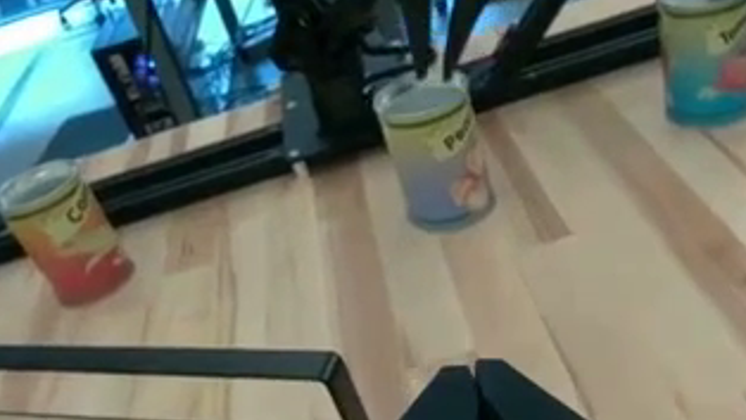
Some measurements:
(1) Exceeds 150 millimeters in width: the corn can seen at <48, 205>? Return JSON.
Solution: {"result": false}
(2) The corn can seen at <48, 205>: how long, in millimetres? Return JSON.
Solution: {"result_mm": 112}
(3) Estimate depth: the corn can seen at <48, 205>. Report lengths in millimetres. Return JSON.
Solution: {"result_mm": 570}
